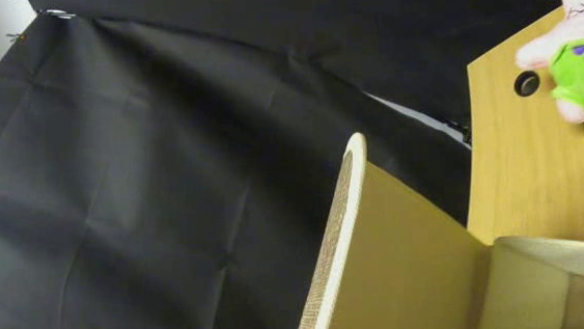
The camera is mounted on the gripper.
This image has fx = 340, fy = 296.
Camera-to-spot at (183, 36) range?
94.8 cm
What depth would a depth sensor at the camera report for the counter near (550, 151)?
41.1 cm
Is the spot at (354, 90) nearer to the point the photo was taken from than the spot at (29, 164)? Return a boolean.
False
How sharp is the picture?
Somewhat soft and low in detail.
distance from the spot at (183, 36) to the spot at (481, 116)?
85.3 cm
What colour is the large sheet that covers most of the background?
The large sheet is black.
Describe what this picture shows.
A beige, open container with a pale rim is in the foreground, with a light wooden surface holding part of a pink and green plush-looking object to the right and black sheeting behind.
